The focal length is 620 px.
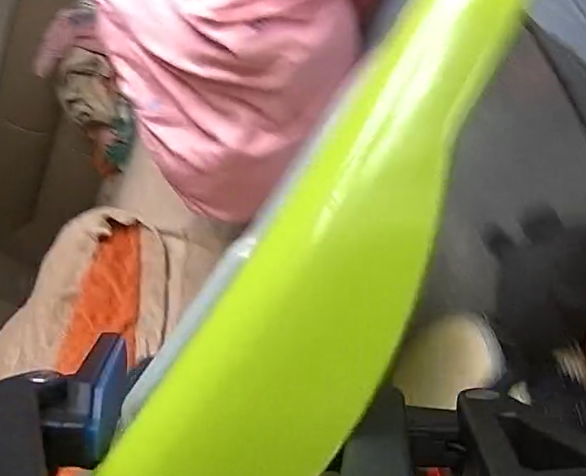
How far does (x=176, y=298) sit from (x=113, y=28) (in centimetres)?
46.6

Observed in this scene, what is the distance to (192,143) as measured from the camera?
80.7 centimetres

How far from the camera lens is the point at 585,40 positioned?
1.245ft

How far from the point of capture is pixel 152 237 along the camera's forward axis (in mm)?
1113

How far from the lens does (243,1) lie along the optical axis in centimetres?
64.0

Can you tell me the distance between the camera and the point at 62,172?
2.470 m

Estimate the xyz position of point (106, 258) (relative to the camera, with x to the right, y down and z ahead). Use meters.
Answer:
(-0.331, 0.037, 1.075)

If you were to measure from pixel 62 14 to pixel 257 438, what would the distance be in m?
2.008

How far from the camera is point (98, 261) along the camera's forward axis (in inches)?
42.29

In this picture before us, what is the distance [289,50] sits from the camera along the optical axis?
0.674m

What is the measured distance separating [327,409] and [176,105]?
0.772 metres

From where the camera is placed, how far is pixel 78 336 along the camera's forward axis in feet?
3.179

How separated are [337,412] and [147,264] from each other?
102.9 cm

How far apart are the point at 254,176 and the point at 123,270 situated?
37.8 cm

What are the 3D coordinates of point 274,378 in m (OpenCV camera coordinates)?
(-0.002, 0.018, 0.078)

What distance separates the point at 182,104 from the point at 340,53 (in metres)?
0.220

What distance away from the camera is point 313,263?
7.7 centimetres

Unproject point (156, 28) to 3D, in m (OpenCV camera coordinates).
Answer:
(-0.167, -0.263, 0.738)
